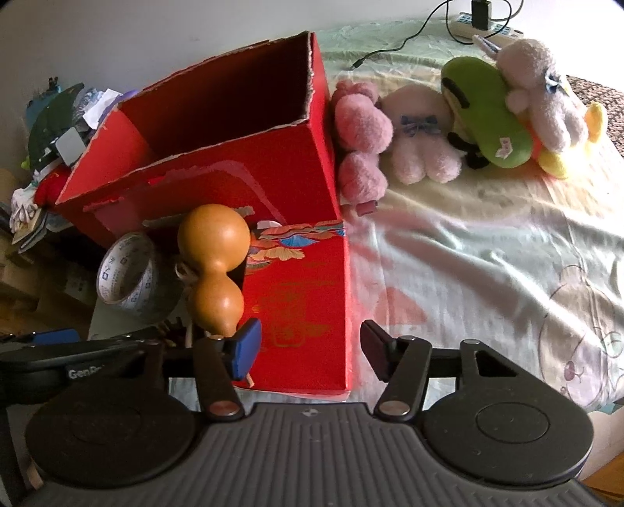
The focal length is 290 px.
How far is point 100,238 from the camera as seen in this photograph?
0.250 meters

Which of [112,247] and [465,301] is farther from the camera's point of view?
[112,247]

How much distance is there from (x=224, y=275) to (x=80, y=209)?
0.169 m

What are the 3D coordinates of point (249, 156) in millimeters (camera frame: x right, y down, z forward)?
(-37, -59, 167)

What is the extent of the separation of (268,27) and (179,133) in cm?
41.1

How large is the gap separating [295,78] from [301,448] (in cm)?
32.0

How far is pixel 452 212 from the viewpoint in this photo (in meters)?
0.227

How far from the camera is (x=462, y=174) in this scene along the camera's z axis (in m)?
0.241

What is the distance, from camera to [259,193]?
0.198m

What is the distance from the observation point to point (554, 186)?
0.688 feet

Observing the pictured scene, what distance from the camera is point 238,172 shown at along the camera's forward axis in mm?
179

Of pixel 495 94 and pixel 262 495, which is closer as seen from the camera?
pixel 262 495

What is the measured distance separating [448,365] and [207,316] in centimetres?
13.2

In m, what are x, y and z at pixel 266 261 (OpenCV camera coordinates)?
(-0.031, 0.006, 0.202)

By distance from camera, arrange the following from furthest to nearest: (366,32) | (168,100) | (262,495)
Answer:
1. (366,32)
2. (168,100)
3. (262,495)

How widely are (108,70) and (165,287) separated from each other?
2.537 feet

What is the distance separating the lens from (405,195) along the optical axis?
0.243 m

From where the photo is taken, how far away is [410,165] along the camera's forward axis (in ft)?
0.757

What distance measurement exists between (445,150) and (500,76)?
99 mm

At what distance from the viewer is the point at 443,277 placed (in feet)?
0.671

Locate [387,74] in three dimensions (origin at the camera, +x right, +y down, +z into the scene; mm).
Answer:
(112, -261, 355)

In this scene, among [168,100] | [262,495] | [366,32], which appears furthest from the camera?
[366,32]

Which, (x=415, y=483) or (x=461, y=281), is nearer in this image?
(x=415, y=483)
